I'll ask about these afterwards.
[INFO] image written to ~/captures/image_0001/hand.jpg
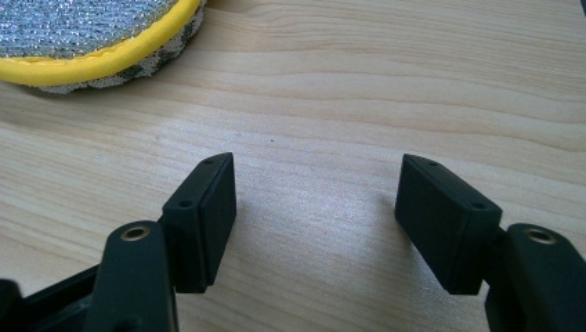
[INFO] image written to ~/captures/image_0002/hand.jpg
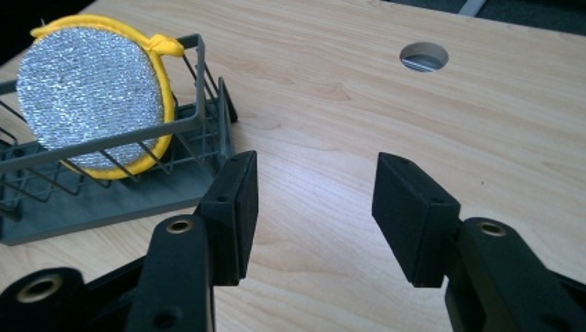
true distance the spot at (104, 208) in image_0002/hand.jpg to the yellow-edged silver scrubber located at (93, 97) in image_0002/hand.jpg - 108 millimeters
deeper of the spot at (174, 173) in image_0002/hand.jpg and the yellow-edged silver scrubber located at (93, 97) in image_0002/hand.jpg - the spot at (174, 173) in image_0002/hand.jpg
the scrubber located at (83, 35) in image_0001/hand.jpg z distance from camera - 115 millimeters
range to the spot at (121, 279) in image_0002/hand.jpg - 65 millimeters
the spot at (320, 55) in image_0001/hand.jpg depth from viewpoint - 150 millimeters
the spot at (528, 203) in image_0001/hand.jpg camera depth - 116 millimeters
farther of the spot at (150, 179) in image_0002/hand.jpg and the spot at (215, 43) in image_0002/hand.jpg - the spot at (215, 43) in image_0002/hand.jpg
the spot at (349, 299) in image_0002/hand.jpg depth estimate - 213 millimeters
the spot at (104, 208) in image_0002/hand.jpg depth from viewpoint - 273 millimeters
